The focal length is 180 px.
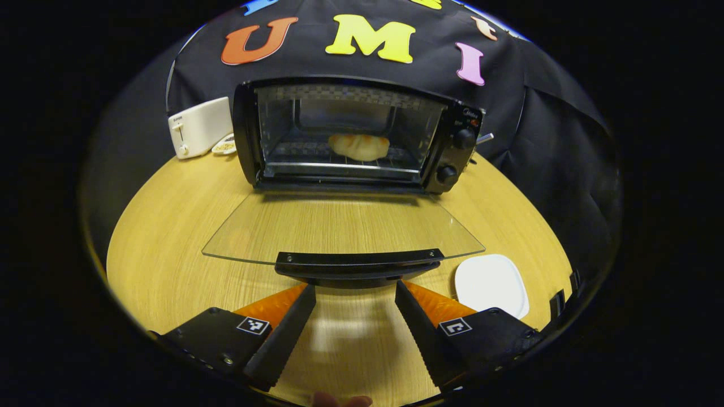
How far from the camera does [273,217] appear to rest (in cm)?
20.5

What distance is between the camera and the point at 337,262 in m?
0.118

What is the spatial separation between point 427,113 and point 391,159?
94mm

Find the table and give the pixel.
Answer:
(169,226)

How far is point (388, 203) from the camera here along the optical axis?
247 mm

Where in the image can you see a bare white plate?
(491, 282)

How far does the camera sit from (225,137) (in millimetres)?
380

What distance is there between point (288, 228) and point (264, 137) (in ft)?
0.455

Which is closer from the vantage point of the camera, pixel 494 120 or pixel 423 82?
pixel 423 82

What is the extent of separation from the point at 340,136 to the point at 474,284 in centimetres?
27.1

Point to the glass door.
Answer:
(339, 223)

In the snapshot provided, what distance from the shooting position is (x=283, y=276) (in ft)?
0.491

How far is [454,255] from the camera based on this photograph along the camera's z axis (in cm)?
18.9

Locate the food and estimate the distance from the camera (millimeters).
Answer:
[359, 146], 231 millimeters

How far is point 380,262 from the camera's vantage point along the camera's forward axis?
4.76 inches

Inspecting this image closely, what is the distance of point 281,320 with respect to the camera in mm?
77

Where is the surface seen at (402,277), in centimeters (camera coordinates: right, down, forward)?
(3.4, 6.5, 13.4)

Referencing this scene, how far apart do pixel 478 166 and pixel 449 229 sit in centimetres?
33.2

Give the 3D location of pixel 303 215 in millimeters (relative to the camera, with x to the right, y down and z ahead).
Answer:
(-70, 11, 214)

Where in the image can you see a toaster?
[198, 125]

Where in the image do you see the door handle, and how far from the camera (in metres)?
[357,264], 0.118 metres

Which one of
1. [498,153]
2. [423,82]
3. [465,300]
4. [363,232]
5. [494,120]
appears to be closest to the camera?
[465,300]
